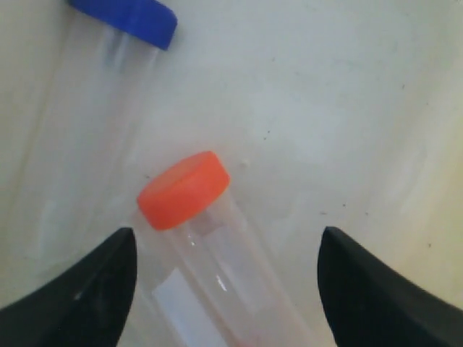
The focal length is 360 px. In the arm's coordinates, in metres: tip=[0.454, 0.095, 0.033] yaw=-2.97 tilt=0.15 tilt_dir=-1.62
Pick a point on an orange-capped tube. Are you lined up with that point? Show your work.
Orange-capped tube: pixel (215, 231)
Spot straight below the gripper: (226, 223)
Gap right in the image: about -0.005 m
Gap up in the image: about -0.003 m
Image right, in the arm's axes = (cos(yaw), sin(yaw)) = (cos(-2.97), sin(-2.97)) = (-0.985, -0.171)
Image up, in the arm's axes = (-sin(yaw), cos(yaw)) = (0.171, -0.985)
Move = gap right * image right + gap up * image up = -0.005 * (-0.985, -0.171) + (-0.003) * (0.171, -0.985) = (0.004, 0.004) m
Target = tip + move = (0.454, 0.095) + (0.004, 0.004) = (0.458, 0.099) m
Distance to move = sqrt(0.004^2 + 0.004^2) = 0.006 m
Lined up (within 0.02 m)? 0.006 < 0.02, so yes
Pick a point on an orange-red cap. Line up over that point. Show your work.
Orange-red cap: pixel (184, 191)
Spot straight below the gripper: (226, 223)
Gap right in the image: about -0.016 m
Gap up in the image: about 0.020 m
Image right, in the arm's axes = (cos(yaw), sin(yaw)) = (cos(-2.97), sin(-2.97)) = (-0.985, -0.171)
Image up, in the arm's axes = (-sin(yaw), cos(yaw)) = (0.171, -0.985)
Move = gap right * image right + gap up * image up = -0.016 * (-0.985, -0.171) + 0.020 * (0.171, -0.985) = (0.019, -0.017) m
Target = tip + move = (0.454, 0.095) + (0.019, -0.017) = (0.473, 0.078) m
Distance to move = sqrt(0.019^2 + (-0.017)^2) = 0.025 m
Lined up already (within 0.02 m)? 0.025 >= 0.02, so no
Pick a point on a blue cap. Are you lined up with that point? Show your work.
Blue cap: pixel (147, 19)
Spot straight below the gripper: (226, 223)
Gap right in the image: about -0.028 m
Gap up in the image: about 0.075 m
Image right, in the arm's axes = (cos(yaw), sin(yaw)) = (cos(-2.97), sin(-2.97)) = (-0.985, -0.171)
Image up, in the arm's axes = (-sin(yaw), cos(yaw)) = (0.171, -0.985)
Move = gap right * image right + gap up * image up = -0.028 * (-0.985, -0.171) + 0.075 * (0.171, -0.985) = (0.040, -0.069) m
Target = tip + move = (0.454, 0.095) + (0.040, -0.069) = (0.494, 0.026) m
Distance to move = sqrt(0.040^2 + (-0.069)^2) = 0.080 m
Lined up (within 0.02 m)? 0.080 >= 0.02, so no
